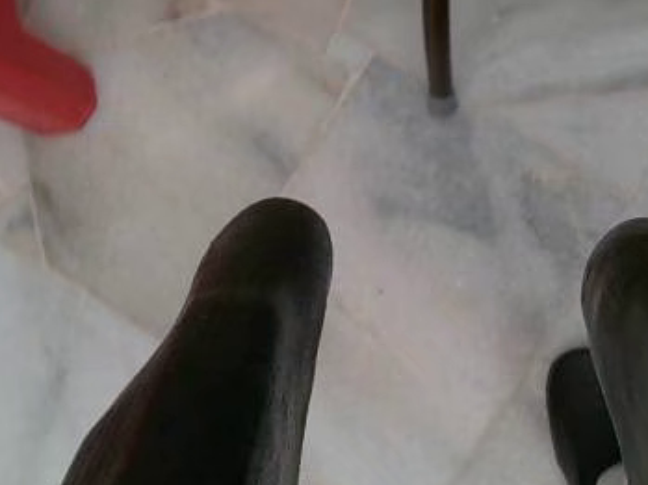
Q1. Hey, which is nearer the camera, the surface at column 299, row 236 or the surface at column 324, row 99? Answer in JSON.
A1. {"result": "surface at column 299, row 236"}

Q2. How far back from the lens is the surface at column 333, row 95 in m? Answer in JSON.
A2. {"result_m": 0.696}

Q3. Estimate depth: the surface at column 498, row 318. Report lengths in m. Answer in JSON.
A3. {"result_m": 0.646}

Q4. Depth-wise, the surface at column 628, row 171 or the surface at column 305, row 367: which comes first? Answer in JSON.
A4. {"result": "surface at column 305, row 367"}

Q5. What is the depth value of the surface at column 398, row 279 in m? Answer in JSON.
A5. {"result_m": 0.671}

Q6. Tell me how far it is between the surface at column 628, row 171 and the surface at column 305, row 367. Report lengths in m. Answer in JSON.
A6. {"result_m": 0.599}

